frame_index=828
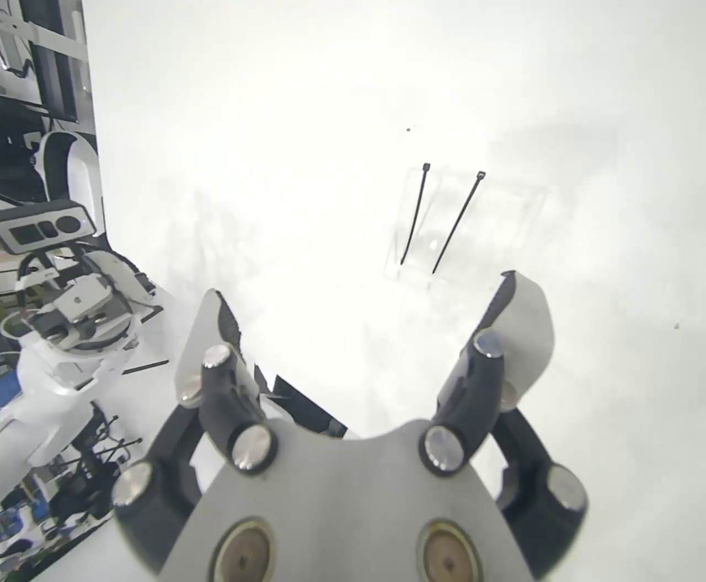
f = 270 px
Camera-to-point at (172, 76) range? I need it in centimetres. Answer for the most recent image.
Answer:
About 31.8 cm.
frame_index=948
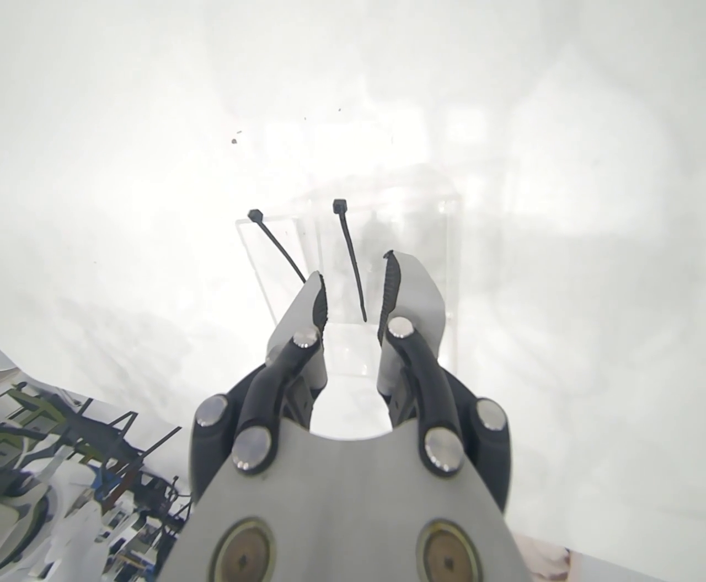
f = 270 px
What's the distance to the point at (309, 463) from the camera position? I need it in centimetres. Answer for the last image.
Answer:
About 5.5 cm.
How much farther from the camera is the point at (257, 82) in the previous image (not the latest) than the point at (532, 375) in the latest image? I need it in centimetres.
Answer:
11.0 cm.
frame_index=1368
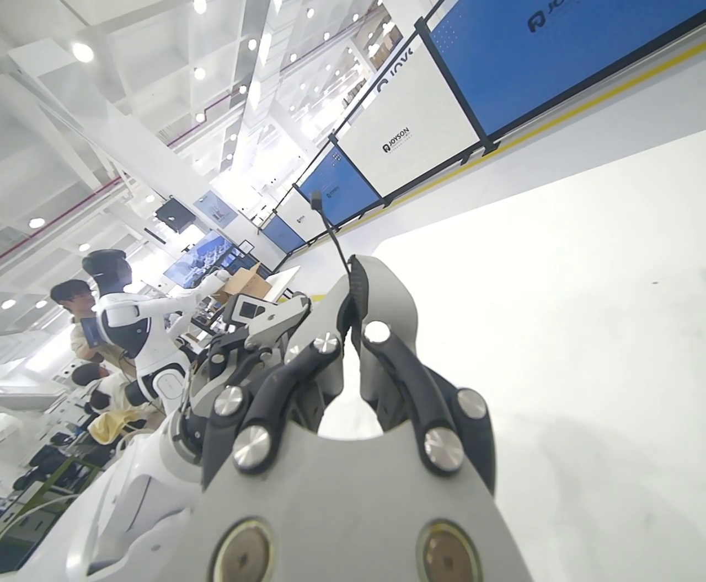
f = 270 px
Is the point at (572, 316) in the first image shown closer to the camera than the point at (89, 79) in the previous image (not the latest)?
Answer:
Nope.
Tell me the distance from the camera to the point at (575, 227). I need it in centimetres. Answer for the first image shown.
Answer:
About 18.2 cm.
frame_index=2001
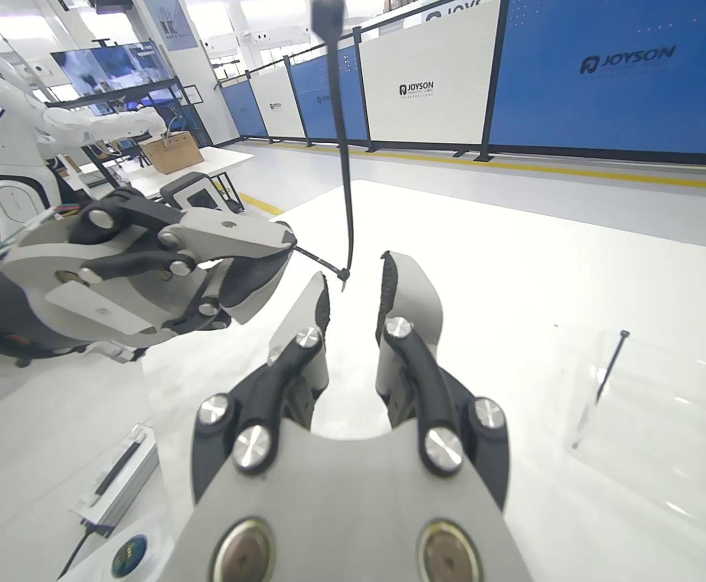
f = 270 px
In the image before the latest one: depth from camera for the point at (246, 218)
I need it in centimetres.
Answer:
About 506.6 cm.
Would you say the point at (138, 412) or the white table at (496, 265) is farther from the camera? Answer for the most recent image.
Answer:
The point at (138, 412).
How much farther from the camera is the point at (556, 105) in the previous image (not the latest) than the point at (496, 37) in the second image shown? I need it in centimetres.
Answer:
169.2 cm.
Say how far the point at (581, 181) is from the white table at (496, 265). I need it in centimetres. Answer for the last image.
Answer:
About 195.5 cm.
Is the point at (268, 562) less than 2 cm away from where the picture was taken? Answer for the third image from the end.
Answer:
Nope.
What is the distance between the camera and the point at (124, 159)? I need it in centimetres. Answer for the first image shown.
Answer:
About 41.3 cm.
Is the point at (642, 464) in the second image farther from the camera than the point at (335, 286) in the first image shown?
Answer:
Nope.
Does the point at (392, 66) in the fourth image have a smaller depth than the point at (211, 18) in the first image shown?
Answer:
Nope.
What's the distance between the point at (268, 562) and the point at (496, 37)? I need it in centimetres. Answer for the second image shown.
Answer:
About 15.4 cm.
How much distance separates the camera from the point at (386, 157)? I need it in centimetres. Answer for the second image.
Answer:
About 11.4 cm.
